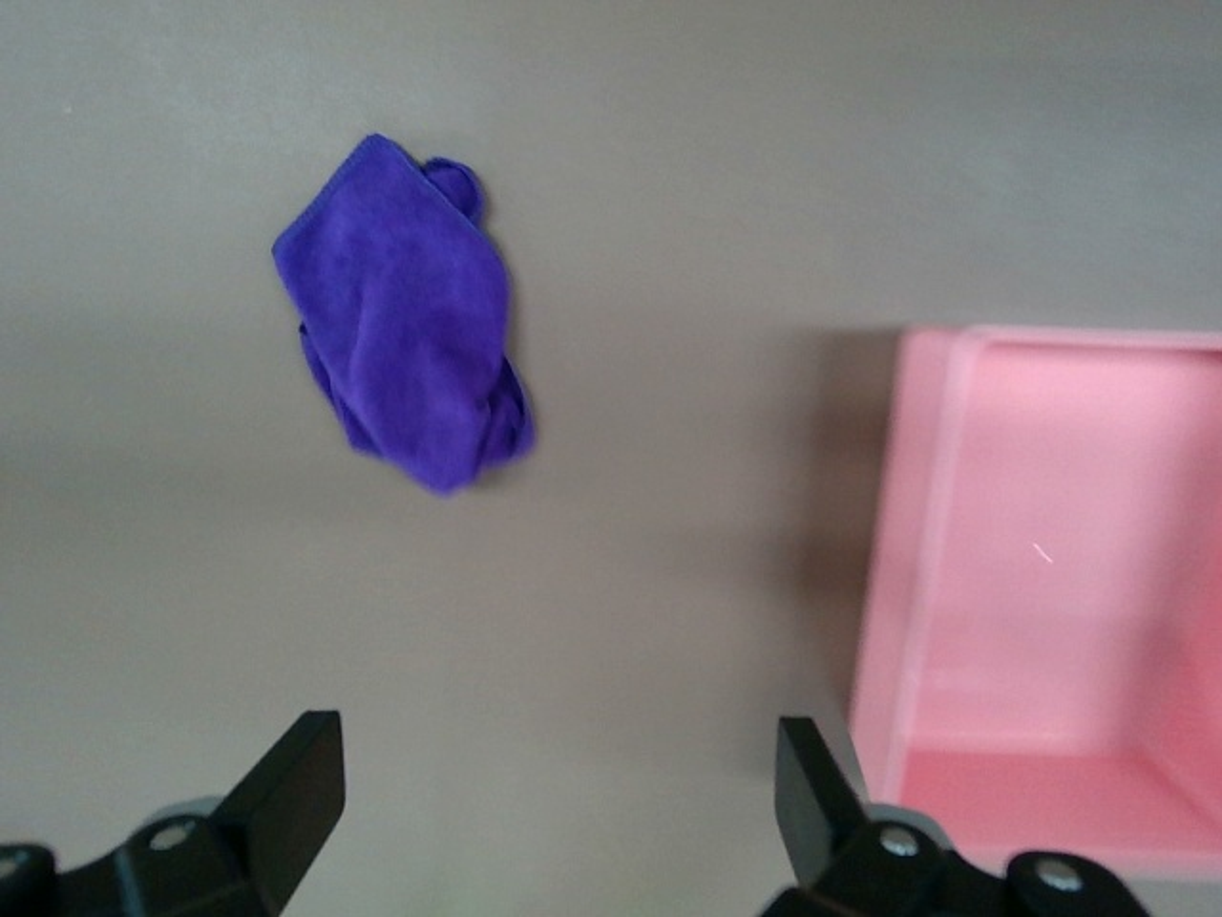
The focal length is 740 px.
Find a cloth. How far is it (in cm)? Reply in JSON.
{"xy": [405, 365], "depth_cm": 43.6}
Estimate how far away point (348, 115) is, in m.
0.425
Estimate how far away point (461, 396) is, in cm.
43.7
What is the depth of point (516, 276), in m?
0.451
